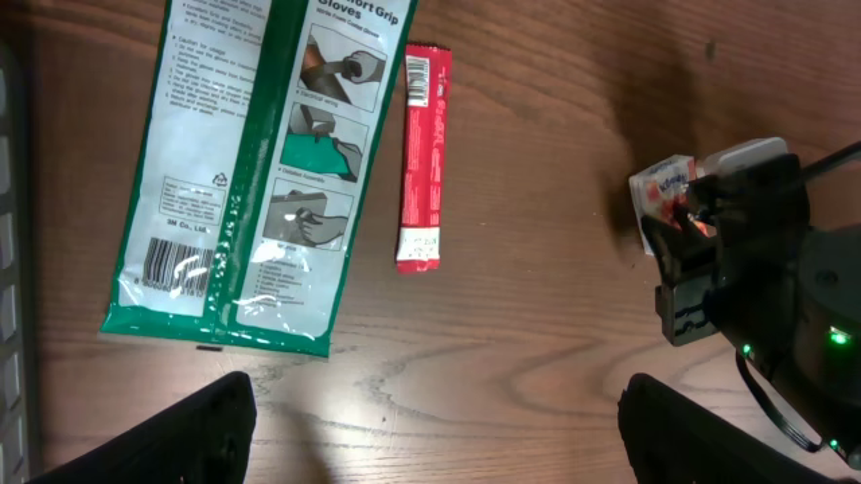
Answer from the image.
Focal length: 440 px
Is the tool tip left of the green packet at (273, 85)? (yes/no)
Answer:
No.
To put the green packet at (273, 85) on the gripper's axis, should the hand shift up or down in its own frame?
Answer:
Up.
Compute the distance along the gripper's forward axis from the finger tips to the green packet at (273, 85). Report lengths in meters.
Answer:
0.204 m.
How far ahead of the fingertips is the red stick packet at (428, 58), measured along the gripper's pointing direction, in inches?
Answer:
9.7 in.
